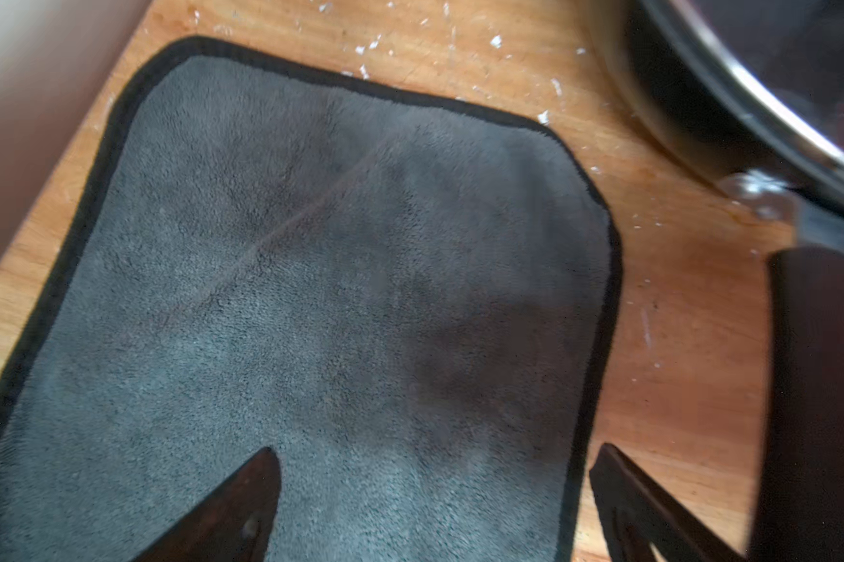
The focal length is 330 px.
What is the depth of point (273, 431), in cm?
16.4
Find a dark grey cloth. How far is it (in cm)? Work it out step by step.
Location: (340, 286)
Endpoints: (61, 305), (576, 425)
Size in pixels = sqrt((576 - 61)**2 + (425 - 305)**2) = 529 px
Physical size ~ 27.1 cm
Distance = focal length * physical size / size in pixels = 330 * 27.1 / 529 = 16.9 cm
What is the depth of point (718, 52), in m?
0.094
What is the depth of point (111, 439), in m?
0.161
